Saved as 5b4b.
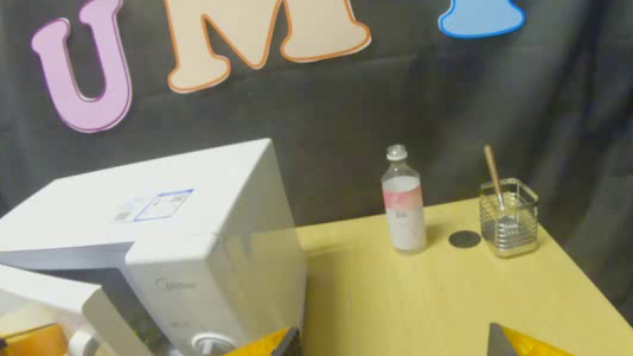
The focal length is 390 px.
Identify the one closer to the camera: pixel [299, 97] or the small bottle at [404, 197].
Looks like the small bottle at [404, 197].

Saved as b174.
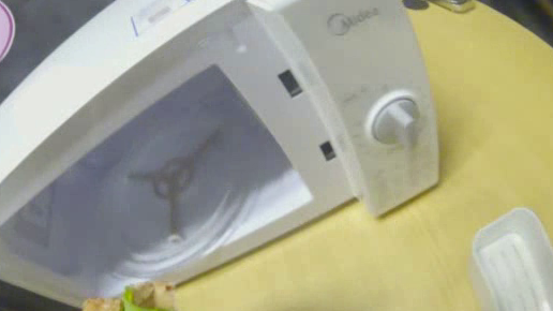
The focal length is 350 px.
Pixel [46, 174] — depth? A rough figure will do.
The depth is 7 in.

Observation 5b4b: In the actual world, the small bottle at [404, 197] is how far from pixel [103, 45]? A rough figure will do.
~25 in

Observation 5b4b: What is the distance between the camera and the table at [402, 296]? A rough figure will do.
19 in from the camera.

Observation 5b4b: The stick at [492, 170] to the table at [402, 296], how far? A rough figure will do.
approx 10 in

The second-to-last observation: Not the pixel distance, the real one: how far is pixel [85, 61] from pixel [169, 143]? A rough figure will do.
About 11 in apart.

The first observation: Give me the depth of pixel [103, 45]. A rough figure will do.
24 in from the camera.

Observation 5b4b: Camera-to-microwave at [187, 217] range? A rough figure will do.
Roughly 12 in from the viewpoint.

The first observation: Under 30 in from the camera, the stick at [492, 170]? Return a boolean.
true

